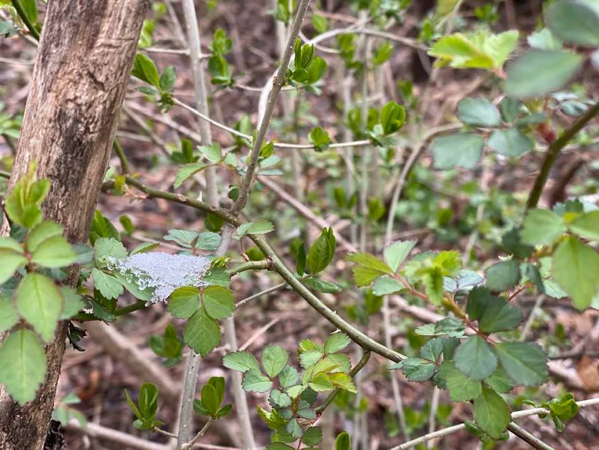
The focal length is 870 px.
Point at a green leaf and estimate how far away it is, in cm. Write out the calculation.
Pixel: (541, 72)
Opposite edges: (505, 85), (582, 58)
Span in pixels = √((582 − 505)² + (85 − 58)²) = 82 px
Actual span ≈ 3.1 cm
Depth = focal length × actual span ÷ span in pixels = 870 × 3.1 ÷ 82 = 32.9 cm
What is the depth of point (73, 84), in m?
0.408
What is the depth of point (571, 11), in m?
0.327
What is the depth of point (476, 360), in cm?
36.9
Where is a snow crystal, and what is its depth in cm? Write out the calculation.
Pixel: (162, 272)
Opposite edges: (108, 268), (204, 273)
Span in pixels = √((204 − 108)² + (273 − 268)²) = 96 px
Actual span ≈ 5.0 cm
Depth = focal length × actual span ÷ span in pixels = 870 × 5.0 ÷ 96 = 45.3 cm
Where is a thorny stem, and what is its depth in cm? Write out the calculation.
Pixel: (278, 269)
Opposite edges: (128, 176), (403, 359)
Span in pixels = √((403 − 128)² + (359 − 176)²) = 330 px
Actual span ≈ 17.2 cm
Depth = focal length × actual span ÷ span in pixels = 870 × 17.2 ÷ 330 = 45.3 cm
